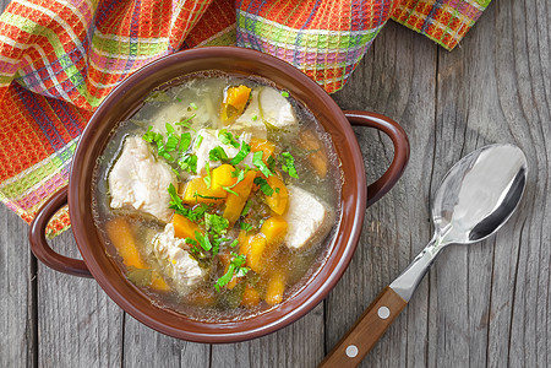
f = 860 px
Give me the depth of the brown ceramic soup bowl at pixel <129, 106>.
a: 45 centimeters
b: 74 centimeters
a
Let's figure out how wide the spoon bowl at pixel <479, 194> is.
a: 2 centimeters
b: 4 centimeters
b
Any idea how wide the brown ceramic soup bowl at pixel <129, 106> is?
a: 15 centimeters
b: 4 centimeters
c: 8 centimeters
a
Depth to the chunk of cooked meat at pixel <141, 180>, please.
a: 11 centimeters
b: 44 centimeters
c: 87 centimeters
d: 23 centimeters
b
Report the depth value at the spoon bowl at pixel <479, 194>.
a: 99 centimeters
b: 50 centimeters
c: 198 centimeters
b
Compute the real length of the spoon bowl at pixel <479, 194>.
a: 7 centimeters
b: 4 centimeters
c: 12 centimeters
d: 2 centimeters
a
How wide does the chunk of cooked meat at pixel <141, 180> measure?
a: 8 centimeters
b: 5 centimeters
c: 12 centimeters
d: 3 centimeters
d
